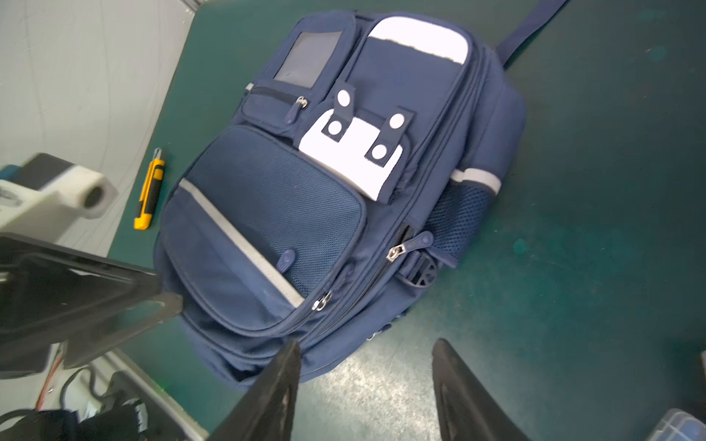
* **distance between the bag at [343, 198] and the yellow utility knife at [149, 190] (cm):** 49.5
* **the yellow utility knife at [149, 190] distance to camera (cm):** 49.6
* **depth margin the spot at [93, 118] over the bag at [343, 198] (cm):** 28.1
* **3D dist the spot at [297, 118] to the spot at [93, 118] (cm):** 52.4
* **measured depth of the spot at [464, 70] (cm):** 24.0
